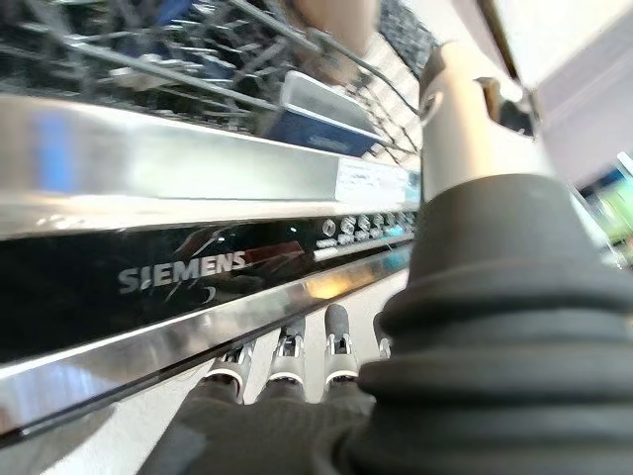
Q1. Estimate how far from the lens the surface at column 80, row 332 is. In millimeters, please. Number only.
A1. 80

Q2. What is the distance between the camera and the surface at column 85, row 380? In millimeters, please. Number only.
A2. 82

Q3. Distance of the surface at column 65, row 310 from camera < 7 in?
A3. Yes

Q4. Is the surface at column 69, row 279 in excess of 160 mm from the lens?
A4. No

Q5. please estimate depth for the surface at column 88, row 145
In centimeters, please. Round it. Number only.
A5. 9

